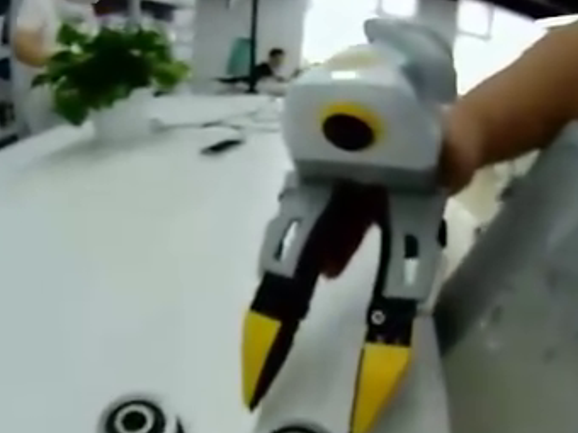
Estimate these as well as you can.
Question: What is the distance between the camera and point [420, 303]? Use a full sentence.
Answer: The distance between the lens and point [420, 303] is 15.7 cm.

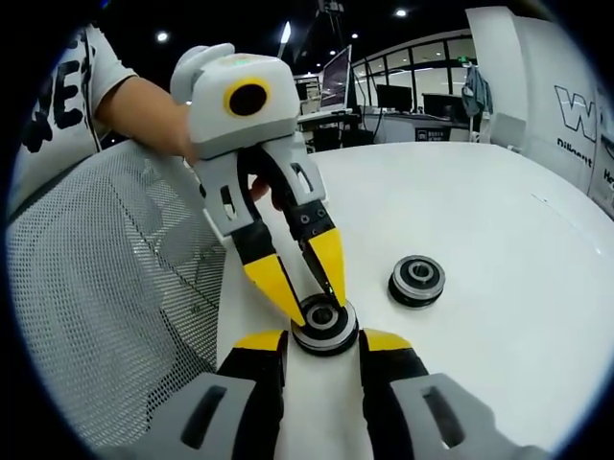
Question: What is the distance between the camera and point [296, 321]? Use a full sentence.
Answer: The distance between the lens and point [296, 321] is 11.2 cm.

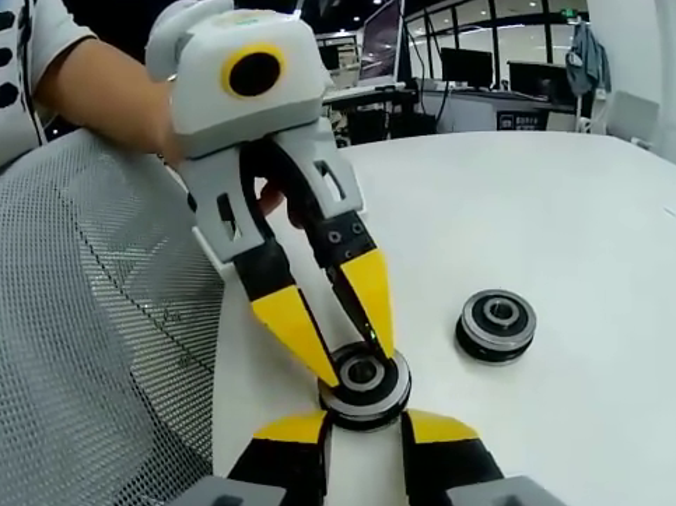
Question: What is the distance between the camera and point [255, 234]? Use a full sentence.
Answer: The distance between the lens and point [255, 234] is 12.8 cm.

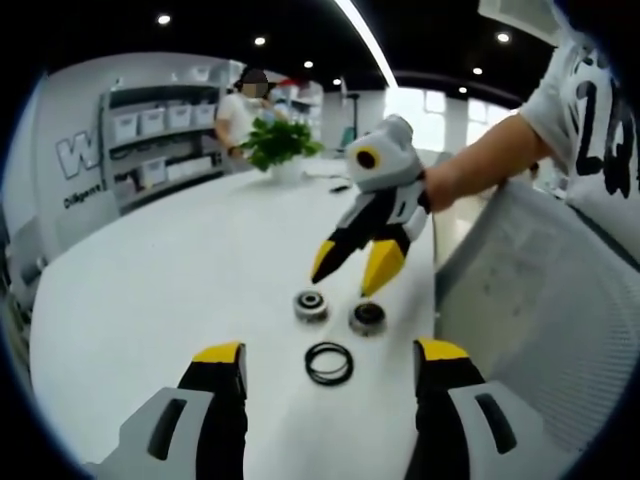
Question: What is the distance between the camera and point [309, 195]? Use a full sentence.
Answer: The distance between the lens and point [309, 195] is 72.0 cm.

